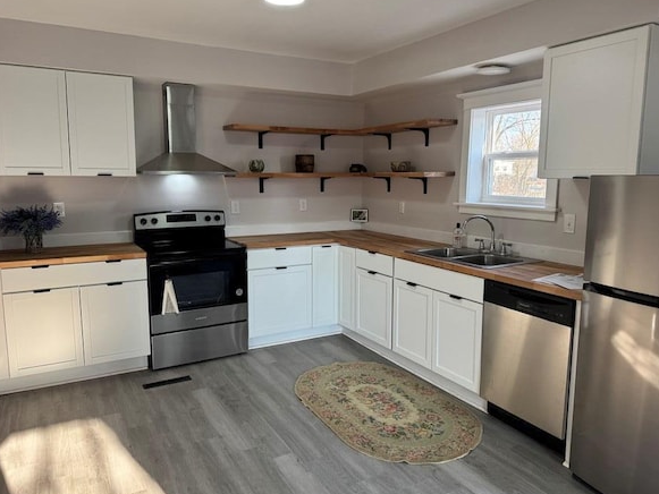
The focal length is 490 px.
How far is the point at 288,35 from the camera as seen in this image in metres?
3.52

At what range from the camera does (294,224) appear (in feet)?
15.4

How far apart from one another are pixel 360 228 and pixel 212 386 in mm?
2293

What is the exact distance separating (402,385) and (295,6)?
2492mm

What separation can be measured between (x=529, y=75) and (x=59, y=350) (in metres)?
3.57

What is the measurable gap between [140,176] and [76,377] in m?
1.57

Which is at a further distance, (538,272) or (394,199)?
(394,199)

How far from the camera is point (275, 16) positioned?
3.08 m

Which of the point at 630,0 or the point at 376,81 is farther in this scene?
the point at 376,81

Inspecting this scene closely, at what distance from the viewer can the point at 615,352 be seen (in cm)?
212

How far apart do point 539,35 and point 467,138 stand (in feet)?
3.50

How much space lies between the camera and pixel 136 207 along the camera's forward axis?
155 inches

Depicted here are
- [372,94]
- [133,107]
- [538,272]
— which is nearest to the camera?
[538,272]

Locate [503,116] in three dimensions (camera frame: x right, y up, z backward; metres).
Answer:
(1.25, 0.94, -3.54)

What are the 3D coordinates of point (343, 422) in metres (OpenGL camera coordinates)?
(0.08, -1.01, -2.88)

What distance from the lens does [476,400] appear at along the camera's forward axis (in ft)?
10.1

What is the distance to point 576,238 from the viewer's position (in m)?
2.99

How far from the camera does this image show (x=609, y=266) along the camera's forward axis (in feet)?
6.97

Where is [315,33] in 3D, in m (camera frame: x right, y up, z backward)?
(-0.10, 1.50, -3.45)

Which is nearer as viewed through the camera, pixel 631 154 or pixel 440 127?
pixel 631 154

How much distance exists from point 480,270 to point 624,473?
1191 mm

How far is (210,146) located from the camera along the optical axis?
421cm

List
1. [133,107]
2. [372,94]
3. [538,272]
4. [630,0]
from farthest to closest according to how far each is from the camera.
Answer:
[372,94]
[133,107]
[538,272]
[630,0]
